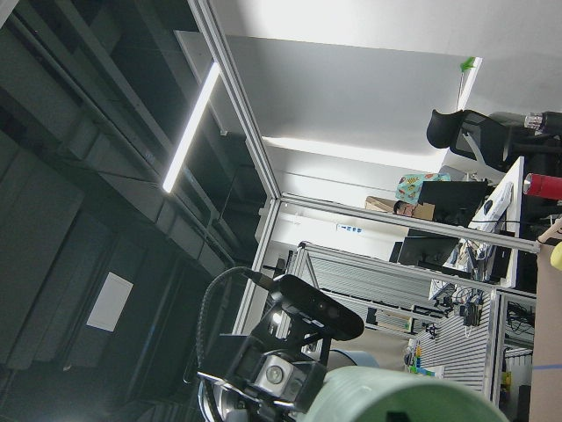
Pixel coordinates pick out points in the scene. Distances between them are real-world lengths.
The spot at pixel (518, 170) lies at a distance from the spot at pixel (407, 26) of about one hundred forty-nine centimetres.
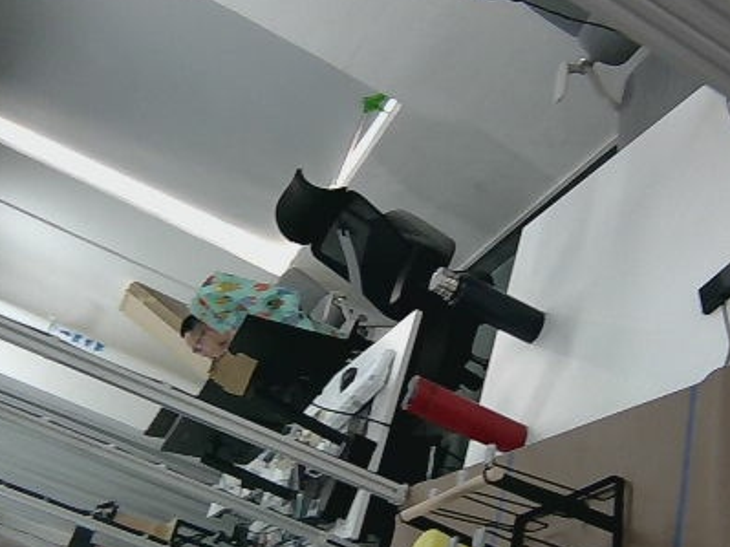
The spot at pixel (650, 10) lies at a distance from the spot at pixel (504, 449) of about one hundred eight centimetres.
